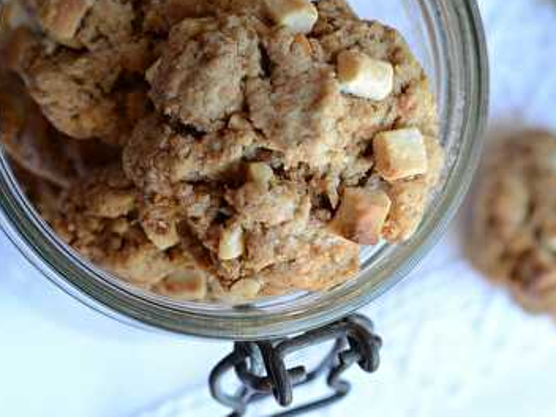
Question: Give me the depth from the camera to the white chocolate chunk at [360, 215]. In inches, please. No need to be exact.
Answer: Around 13 in.

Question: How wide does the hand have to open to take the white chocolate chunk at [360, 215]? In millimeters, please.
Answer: Around 12 mm.

